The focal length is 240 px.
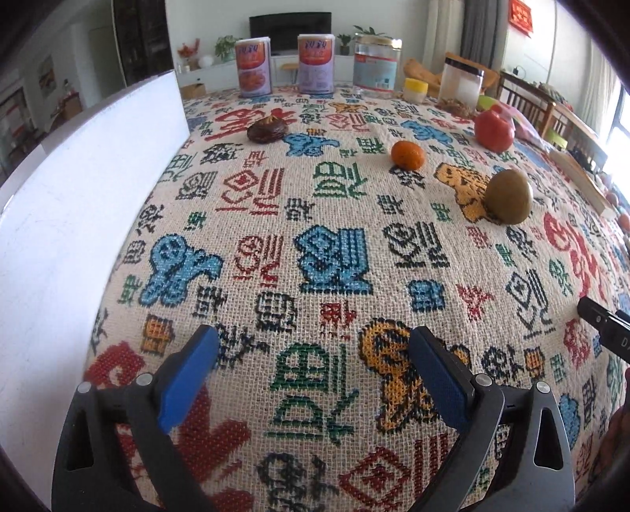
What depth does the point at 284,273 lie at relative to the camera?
13.8cm

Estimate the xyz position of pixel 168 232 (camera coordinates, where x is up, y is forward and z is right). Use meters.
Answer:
(0.021, 0.158, -0.107)

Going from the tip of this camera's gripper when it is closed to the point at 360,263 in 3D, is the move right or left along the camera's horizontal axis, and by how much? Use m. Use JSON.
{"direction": "right", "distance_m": 0.029}

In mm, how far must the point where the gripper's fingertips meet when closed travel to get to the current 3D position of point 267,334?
27

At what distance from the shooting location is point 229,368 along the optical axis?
105mm

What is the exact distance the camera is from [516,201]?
140 millimetres

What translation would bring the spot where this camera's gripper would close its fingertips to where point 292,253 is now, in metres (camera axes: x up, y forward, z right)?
(0.039, 0.015, -0.012)

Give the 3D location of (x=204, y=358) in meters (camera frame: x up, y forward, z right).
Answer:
(-0.043, 0.093, -0.047)

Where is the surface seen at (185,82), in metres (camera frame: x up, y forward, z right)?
(2.068, 1.975, -1.474)

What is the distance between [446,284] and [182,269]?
0.16m

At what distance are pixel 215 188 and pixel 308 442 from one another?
0.19 metres

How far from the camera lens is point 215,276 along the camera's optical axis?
13.6cm

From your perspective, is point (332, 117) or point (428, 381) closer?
point (428, 381)

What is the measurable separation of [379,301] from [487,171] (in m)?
0.23

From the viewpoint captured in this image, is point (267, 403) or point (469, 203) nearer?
point (267, 403)

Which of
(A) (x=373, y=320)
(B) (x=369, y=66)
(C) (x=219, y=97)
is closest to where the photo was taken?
(A) (x=373, y=320)

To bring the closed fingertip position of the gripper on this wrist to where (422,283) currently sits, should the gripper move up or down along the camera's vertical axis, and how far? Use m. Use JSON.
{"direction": "up", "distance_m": 0.021}

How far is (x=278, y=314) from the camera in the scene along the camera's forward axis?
0.401 ft

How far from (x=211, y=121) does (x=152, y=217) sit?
0.20 m

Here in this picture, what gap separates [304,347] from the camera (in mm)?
112

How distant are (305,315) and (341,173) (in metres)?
0.13

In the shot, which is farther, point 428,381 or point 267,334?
point 267,334

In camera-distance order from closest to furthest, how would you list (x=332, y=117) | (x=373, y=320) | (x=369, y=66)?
1. (x=373, y=320)
2. (x=332, y=117)
3. (x=369, y=66)

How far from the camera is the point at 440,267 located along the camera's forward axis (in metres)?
0.14

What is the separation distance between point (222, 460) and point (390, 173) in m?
0.24

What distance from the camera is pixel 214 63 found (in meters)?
1.90

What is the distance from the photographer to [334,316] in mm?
122
